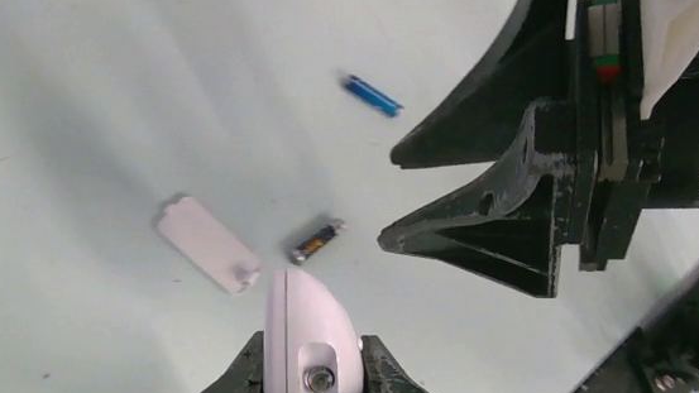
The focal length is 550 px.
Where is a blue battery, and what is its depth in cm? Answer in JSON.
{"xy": [355, 85], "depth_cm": 36.8}
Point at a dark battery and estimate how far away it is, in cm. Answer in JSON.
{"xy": [325, 234], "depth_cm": 33.7}
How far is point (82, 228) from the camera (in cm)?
27.7
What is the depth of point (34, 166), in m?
0.271
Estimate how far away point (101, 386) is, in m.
0.271
